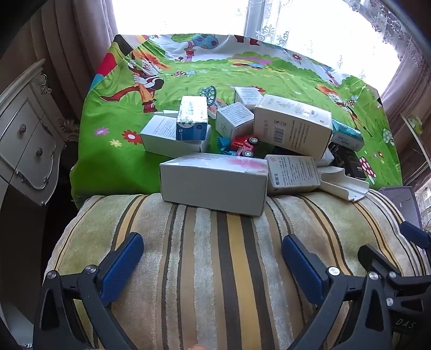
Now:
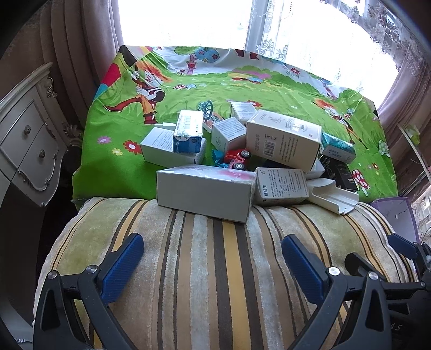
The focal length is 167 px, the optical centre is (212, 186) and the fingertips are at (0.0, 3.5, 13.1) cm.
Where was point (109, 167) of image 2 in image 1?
[107, 160]
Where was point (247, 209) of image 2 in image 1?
[262, 201]
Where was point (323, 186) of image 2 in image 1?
[333, 173]
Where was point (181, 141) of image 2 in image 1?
[185, 127]
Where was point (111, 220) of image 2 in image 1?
[109, 220]
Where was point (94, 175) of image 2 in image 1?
[92, 170]
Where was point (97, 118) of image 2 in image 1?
[93, 109]
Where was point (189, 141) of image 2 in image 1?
[194, 127]
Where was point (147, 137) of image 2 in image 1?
[147, 126]
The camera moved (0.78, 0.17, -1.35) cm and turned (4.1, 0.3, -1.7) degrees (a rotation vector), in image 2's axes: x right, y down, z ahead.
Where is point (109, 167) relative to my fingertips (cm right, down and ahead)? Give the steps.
In image 1: (107, 160)
Lens distortion: too large to triangulate
Estimated depth ≈ 19.9 cm
Right of the camera ≈ -14.4 cm
Down from the camera ≈ -2.6 cm
From the fingertips = (right, down, depth) - fingertips = (-14.4, -2.6, 19.9) - (0.0, 3.5, 13.1) = (-14.4, -6.1, 6.8) cm
Between the fingers? no
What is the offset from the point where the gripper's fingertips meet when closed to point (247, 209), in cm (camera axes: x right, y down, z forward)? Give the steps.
In image 1: (262, 201)
Lens distortion: small
Without the rotation = (262, 201) rotated by (-4.1, -0.3, 1.7) degrees = (261, 215)
Parallax in x = 261 - 247 = 14 px
Pixels from centre = 261 - 212 = 49 px
Depth = (focal length × move right - pixels from centre × move ahead) / parallax = (167 × 0.78 - 49 × (-1.35)) / 14 = (130.26 - (-66.15)) / 14 = 196.41 / 14 = 14.0 cm
Right of the camera = (x - centre x) × depth / focal length = (247 - 212) × 14.0 / 167 = 2.9 cm
Down from the camera = (y - centre y) × depth / focal length = (209 - 186) × 14.0 / 167 = 1.9 cm
From the fingertips = (right, down, depth) - fingertips = (2.9, 1.9, 14.0) - (0.0, 3.5, 13.1) = (2.9, -1.6, 0.9) cm
Between the fingers? maybe
